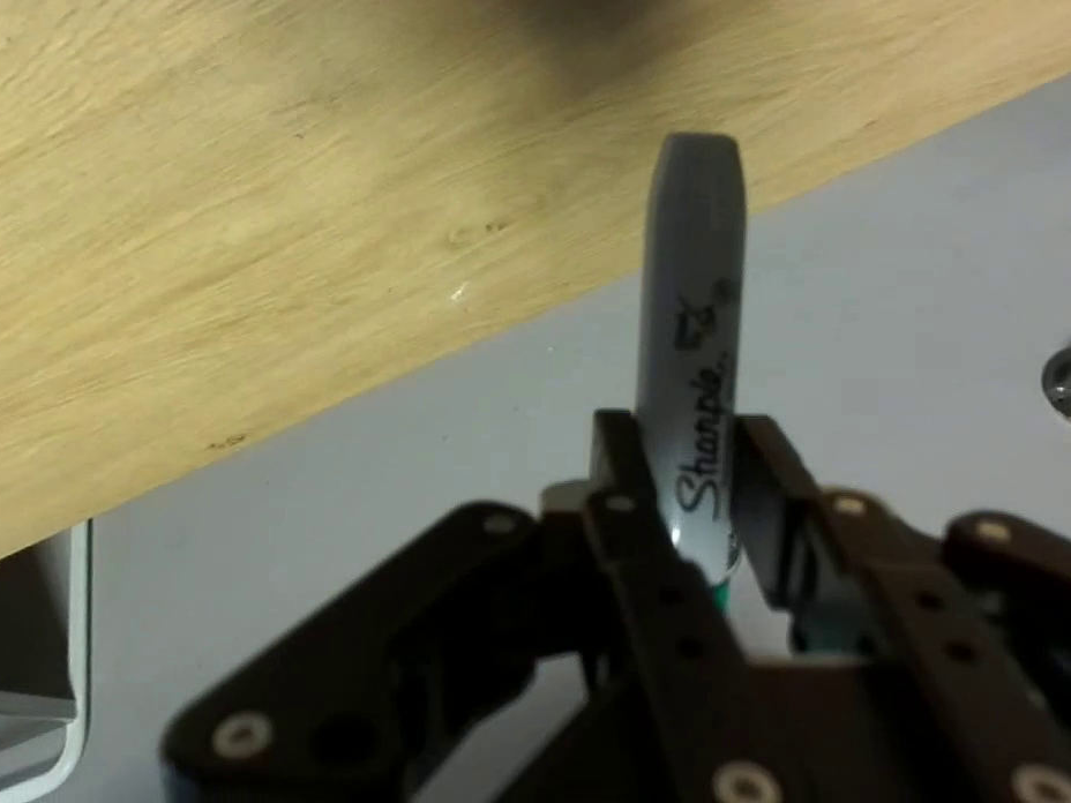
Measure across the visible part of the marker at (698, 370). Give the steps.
Real size: about 1.8 cm
Opposite edges: (639, 369), (737, 371)
Size in pixels = sqrt((737 - 639)^2 + (371 - 369)^2) = 98 px
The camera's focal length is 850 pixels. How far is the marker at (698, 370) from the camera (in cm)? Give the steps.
Depth = focal length * real size / size in pixels = 850 * 1.8 / 98 = 15.6 cm
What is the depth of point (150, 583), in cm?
104.5
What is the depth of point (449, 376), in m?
0.957
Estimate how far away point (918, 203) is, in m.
0.780
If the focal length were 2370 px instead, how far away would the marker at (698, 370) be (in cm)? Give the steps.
Depth = focal length * real size / size in pixels = 2370 * 1.8 / 98 = 43.5 cm
